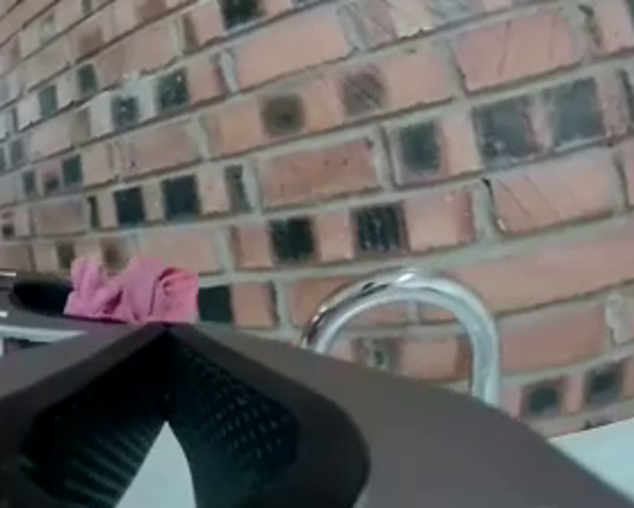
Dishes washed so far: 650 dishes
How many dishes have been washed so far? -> 650 dishes
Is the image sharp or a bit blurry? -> A bit blurry
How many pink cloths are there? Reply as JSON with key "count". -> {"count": 1}
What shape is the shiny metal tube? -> It is curved into an upside-down U, like a hook.
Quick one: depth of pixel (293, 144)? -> 12.5 in.
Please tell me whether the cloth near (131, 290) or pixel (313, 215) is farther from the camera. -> Pixel (313, 215).
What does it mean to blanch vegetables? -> Boil briefly, then cool in ice water
